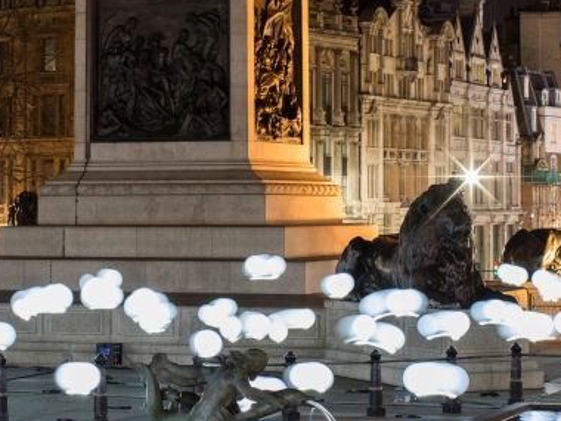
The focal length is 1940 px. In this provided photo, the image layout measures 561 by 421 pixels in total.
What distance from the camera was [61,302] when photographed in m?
31.8

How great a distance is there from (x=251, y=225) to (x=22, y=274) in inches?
161

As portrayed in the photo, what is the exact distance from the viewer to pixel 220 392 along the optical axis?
18.7 m

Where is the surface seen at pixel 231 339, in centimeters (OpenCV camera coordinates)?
(-76, 195, 2970)

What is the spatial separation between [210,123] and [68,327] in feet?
15.7

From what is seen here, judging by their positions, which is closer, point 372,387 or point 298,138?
point 372,387

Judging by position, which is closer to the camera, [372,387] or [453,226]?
[372,387]

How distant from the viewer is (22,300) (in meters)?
31.7

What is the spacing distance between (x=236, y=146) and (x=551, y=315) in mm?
8522

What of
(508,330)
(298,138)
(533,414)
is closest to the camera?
(533,414)

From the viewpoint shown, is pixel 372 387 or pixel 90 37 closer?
pixel 372 387

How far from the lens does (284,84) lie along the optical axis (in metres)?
35.6

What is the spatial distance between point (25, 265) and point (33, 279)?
298 millimetres

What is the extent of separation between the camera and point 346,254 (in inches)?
1290

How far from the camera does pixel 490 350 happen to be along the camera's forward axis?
1127 inches

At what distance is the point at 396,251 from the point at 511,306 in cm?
245

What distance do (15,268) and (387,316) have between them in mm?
7477

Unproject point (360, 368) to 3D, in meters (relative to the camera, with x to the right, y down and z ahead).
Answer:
(1.20, 2.37, 29.57)

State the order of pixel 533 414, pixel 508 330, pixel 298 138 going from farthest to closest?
pixel 298 138 > pixel 508 330 > pixel 533 414

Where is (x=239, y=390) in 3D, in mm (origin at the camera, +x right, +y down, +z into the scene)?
(-392, 1722, 18717)

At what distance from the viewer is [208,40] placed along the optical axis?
111 feet

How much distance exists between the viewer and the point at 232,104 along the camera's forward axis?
34.1 m

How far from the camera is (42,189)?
3484cm
